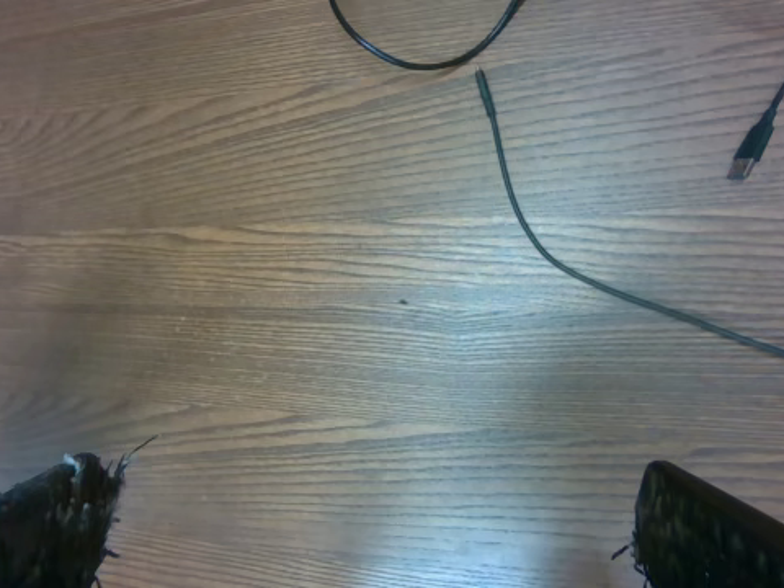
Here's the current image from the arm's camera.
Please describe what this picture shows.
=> Dark cables, some with their connectors visible, lie on a brown wood-grain surface, with two dark, frayed-looking gripper tips at the bottom corners.
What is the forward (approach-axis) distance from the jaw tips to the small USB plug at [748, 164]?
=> About 29.5 cm.
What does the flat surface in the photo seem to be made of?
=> It seems to be made of wood, or something with a wood-grain finish.
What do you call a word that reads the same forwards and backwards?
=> A word that reads the same in both directions is called a palindrome.
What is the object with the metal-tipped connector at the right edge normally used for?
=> Charging devices or transferring data
